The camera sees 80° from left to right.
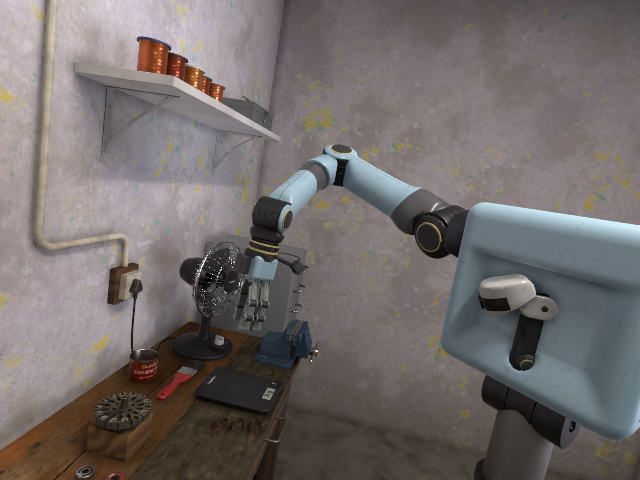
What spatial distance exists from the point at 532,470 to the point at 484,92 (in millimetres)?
1866

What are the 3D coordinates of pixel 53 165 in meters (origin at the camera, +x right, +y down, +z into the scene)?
(-0.582, -0.163, 0.831)

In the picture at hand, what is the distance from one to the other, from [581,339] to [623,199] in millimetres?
1883

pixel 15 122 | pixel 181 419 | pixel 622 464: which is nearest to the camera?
pixel 15 122

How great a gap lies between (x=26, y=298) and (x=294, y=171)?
1.564 m

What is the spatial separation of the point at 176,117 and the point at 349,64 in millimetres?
1187

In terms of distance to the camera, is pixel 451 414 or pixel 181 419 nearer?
pixel 181 419

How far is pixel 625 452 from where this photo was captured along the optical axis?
2.131 meters

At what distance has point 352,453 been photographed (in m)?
2.065

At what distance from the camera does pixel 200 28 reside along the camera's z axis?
4.307 ft

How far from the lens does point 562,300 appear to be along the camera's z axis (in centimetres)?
58.5

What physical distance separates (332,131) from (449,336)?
1655 mm

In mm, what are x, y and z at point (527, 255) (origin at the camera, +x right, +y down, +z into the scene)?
(330, 25, 606)

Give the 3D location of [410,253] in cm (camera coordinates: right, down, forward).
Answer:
(51.7, 7.7, 217.4)

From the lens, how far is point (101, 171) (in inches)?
38.47

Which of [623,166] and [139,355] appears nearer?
[139,355]

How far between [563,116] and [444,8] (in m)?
0.837

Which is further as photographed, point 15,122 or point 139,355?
point 139,355

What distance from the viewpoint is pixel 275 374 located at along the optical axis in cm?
125.8

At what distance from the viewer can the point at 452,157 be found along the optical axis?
2.078 meters

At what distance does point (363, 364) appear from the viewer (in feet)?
7.534

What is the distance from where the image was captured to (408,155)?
211.1cm

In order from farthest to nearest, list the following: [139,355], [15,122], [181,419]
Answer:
[139,355], [181,419], [15,122]
